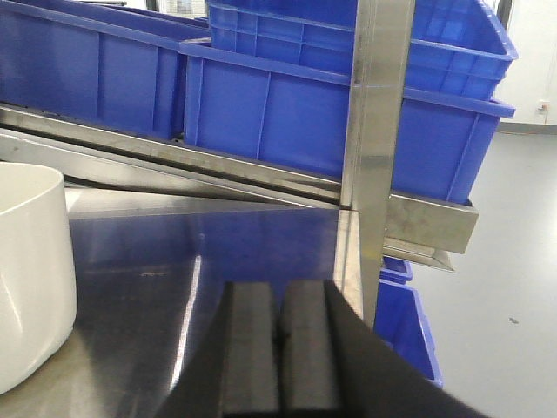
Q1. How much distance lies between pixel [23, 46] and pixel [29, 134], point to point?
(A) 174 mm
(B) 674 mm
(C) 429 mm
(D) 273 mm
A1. A

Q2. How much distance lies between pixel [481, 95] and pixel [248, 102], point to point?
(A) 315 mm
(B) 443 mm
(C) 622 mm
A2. A

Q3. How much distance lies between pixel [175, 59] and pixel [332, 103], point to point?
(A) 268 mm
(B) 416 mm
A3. A

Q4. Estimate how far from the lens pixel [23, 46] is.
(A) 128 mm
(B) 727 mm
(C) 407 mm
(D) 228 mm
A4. B

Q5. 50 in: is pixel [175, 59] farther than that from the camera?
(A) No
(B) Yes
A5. A

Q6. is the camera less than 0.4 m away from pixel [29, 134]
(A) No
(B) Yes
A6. A

